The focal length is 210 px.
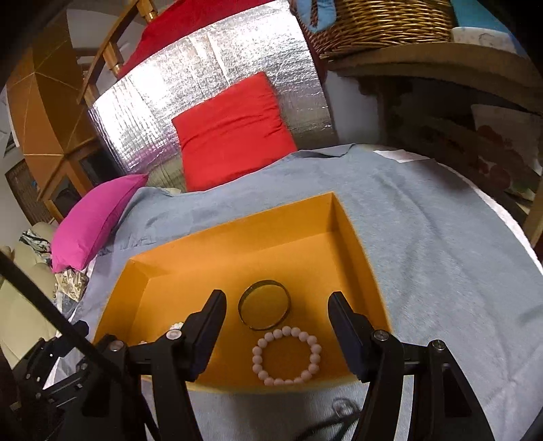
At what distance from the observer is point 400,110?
61.2 centimetres

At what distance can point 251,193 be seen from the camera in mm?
447

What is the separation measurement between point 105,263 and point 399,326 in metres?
0.69

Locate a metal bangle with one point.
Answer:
(264, 303)

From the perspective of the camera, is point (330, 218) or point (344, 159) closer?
point (330, 218)

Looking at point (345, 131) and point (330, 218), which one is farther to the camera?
point (345, 131)

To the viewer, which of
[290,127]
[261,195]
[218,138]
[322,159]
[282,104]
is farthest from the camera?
[290,127]

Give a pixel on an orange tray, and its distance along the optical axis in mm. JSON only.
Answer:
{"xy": [235, 230], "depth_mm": 276}

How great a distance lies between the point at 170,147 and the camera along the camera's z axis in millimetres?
777

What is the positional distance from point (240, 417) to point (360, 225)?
0.27m

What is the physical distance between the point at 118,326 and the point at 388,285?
0.39 meters

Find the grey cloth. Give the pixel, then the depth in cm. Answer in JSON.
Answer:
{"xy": [440, 264], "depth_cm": 18.1}

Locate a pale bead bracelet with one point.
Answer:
(286, 356)

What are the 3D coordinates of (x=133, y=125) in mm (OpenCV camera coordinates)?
(-623, -501, 664)

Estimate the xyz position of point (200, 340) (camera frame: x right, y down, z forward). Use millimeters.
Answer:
(-31, 42, 75)

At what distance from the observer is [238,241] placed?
11.35 inches

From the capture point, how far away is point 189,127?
2.179 ft

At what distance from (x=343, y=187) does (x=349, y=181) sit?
0.88 inches

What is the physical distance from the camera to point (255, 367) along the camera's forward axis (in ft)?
0.56

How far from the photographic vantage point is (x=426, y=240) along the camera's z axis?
0.682 feet

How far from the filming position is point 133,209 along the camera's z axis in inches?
20.35
